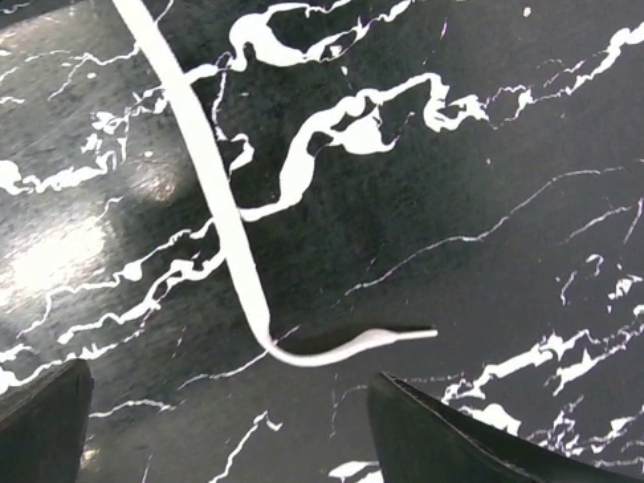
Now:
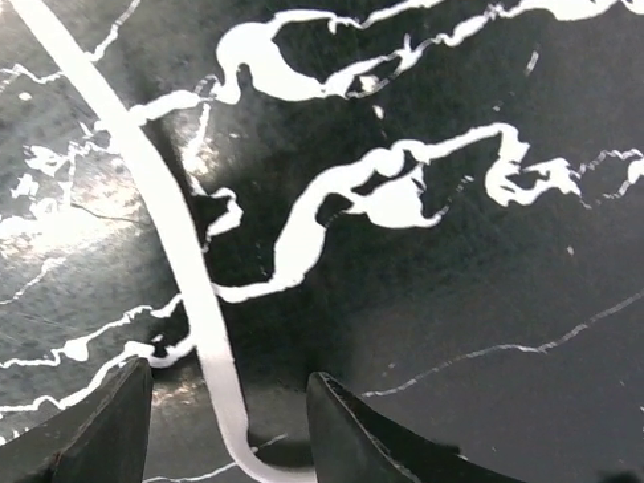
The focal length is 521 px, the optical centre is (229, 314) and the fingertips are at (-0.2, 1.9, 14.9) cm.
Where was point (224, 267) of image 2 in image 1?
[243, 194]
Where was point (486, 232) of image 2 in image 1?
[429, 152]
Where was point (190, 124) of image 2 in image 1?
[213, 88]
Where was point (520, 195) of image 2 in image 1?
[448, 123]
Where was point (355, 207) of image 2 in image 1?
[334, 141]
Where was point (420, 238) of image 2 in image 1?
[382, 160]
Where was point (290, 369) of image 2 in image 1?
[298, 271]
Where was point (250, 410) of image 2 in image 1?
[270, 307]
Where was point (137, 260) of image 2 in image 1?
[178, 194]
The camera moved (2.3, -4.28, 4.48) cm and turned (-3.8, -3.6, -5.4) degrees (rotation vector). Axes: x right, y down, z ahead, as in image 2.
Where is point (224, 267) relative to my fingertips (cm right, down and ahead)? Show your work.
Same point in image 1: (243, 194)
Lens distortion: small
Without the rotation = (243, 194) rotated by (3.8, 3.6, 5.4) degrees = (290, 160)
Shift in y = 160 - 267 = -107 px
Pixels from centre = 160 - 314 = -154 px
Depth = (focal length * move down - pixels from centre * move ahead) / shift = (521 * (-4.28) - (-154) * 4.48) / (-107) = (-2229.88 - (-689.92)) / (-107) = -1539.96 / (-107) = 14.4 cm
Right of the camera = (x - centre x) * depth / focal length = (224 - 229) * 14.4 / 521 = -0.1 cm
Down from the camera = (y - centre y) * depth / focal length = (267 - 314) * 14.4 / 521 = -1.3 cm
From the fingertips = (right, down, depth) - fingertips = (-0.1, -1.3, 14.4) - (-0.2, 1.9, 14.9) = (0.1, -3.2, -0.5) cm
Between the fingers? no
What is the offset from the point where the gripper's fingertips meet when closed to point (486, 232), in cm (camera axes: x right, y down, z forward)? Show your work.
Same point in image 1: (429, 152)
Lens distortion: small
Without the rotation = (429, 152) rotated by (3.8, 3.6, 5.4) degrees = (490, 130)
Shift in y = 130 - 232 = -102 px
Pixels from centre = 130 - 314 = -184 px
Depth = (focal length * move down - pixels from centre * move ahead) / shift = (521 * (-4.28) - (-184) * 4.48) / (-102) = (-2229.88 - (-824.32)) / (-102) = -1405.56 / (-102) = 13.8 cm
Right of the camera = (x - centre x) * depth / focal length = (486 - 229) * 13.8 / 521 = 6.8 cm
Down from the camera = (y - centre y) * depth / focal length = (232 - 314) * 13.8 / 521 = -2.2 cm
From the fingertips = (right, down, depth) - fingertips = (6.8, -2.2, 13.8) - (-0.2, 1.9, 14.9) = (7.0, -4.1, -1.1) cm
Between the fingers? no
